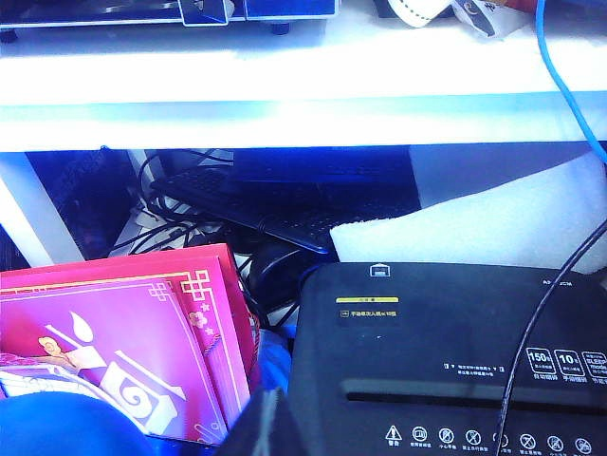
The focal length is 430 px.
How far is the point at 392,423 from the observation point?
378 millimetres

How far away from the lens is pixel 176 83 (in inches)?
15.33

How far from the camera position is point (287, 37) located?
415mm

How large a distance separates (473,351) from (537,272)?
5.57 inches

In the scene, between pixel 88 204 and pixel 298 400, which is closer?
pixel 298 400

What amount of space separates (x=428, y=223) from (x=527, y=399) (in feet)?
0.693

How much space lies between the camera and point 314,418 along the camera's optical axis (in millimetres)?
386

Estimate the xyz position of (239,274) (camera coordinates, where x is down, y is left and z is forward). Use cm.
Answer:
(7.8, 11.5, 71.3)

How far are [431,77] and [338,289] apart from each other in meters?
0.244

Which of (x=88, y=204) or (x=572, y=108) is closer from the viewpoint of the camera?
(x=572, y=108)

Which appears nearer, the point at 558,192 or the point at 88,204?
the point at 558,192

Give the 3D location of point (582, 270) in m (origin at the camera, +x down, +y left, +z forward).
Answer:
(0.051, -0.319, 0.505)

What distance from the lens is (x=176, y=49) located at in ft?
1.343

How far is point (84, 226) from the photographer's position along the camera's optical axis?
744mm

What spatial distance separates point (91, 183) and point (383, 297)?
572mm

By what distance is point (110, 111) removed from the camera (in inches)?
17.01

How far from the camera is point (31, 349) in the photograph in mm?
486

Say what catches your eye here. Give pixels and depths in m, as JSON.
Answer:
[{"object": "black shredder", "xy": [456, 361], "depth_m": 0.415}]
